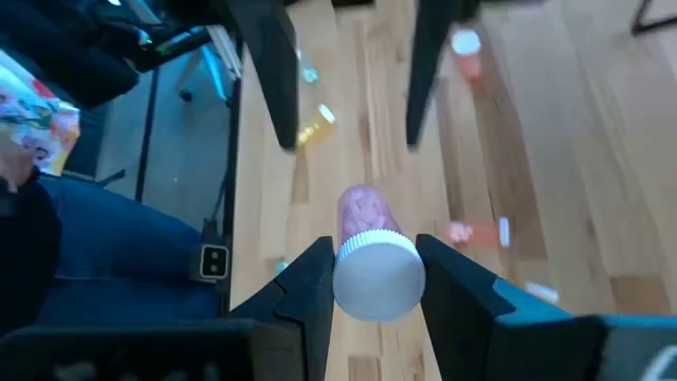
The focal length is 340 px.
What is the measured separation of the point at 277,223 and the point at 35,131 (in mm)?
2052

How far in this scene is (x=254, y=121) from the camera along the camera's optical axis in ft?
1.788

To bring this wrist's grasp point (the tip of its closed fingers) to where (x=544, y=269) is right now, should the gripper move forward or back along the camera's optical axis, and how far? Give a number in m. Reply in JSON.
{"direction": "forward", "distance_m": 0.220}

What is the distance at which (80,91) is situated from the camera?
53.07 inches

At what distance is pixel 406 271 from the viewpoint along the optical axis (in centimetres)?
9.2

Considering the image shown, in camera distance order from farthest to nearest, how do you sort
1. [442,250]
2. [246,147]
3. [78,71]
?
1. [78,71]
2. [246,147]
3. [442,250]

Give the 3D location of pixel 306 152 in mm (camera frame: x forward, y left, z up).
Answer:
(485, 56, 53)

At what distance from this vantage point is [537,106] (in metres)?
0.367

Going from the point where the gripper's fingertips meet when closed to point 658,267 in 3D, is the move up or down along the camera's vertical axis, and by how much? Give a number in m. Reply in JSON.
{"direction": "down", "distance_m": 0.048}

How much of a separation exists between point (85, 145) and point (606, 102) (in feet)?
8.412

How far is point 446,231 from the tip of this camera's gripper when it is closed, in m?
0.287

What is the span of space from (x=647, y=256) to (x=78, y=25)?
88.8 centimetres

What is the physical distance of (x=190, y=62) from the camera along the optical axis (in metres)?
1.929

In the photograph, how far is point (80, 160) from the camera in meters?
2.052

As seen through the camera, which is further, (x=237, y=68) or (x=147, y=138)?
(x=147, y=138)

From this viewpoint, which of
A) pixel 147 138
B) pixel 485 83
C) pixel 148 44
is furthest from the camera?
pixel 147 138

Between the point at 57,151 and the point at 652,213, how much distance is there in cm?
244.6

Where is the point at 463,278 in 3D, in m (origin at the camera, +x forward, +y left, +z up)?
(0.074, -0.026, -0.019)

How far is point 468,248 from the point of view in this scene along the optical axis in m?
0.363

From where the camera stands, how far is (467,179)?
381mm

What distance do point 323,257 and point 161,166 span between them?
2.069 meters

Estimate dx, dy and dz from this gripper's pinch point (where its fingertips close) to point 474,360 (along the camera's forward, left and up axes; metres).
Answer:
(-0.044, -0.014, -0.014)

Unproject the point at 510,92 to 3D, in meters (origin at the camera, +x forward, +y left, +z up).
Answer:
(0.383, -0.185, 0.110)

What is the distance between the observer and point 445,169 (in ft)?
1.291

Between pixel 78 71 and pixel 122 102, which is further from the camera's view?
pixel 122 102

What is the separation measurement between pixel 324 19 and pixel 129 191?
1883 millimetres

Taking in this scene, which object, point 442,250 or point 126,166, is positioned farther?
point 126,166
